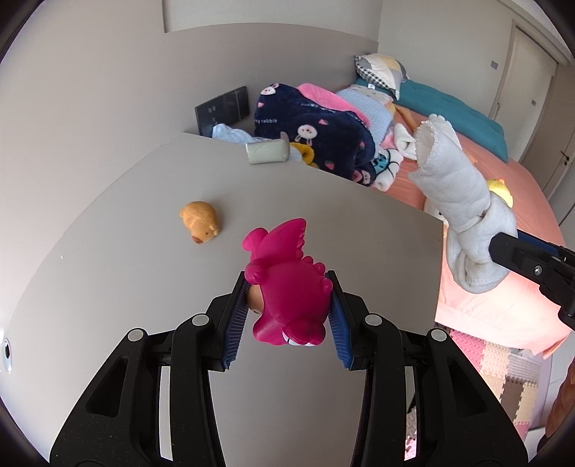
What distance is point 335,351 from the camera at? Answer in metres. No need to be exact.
0.16 m

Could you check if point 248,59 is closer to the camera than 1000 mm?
yes

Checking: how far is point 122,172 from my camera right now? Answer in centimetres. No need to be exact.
30 cm

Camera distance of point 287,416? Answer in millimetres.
126 mm

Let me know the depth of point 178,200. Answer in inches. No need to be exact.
10 in

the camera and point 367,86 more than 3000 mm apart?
no

